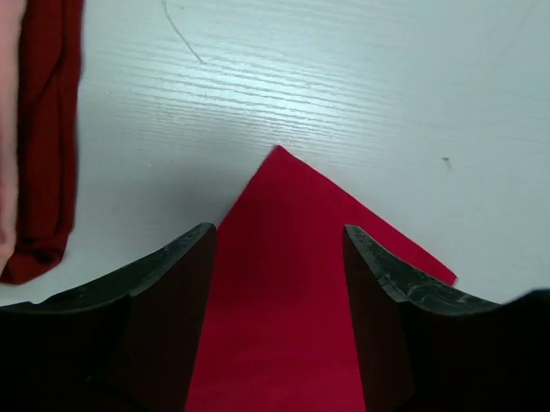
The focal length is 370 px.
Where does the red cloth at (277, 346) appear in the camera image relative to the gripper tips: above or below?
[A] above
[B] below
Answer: B
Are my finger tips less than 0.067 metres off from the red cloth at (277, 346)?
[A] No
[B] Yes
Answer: A
